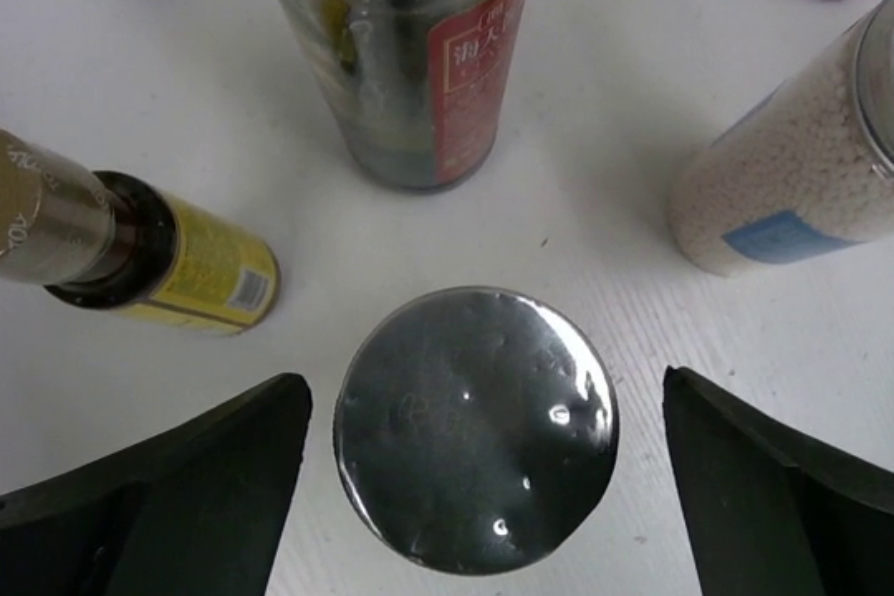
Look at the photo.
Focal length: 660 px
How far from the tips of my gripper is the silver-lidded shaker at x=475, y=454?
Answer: Roughly 2.6 centimetres.
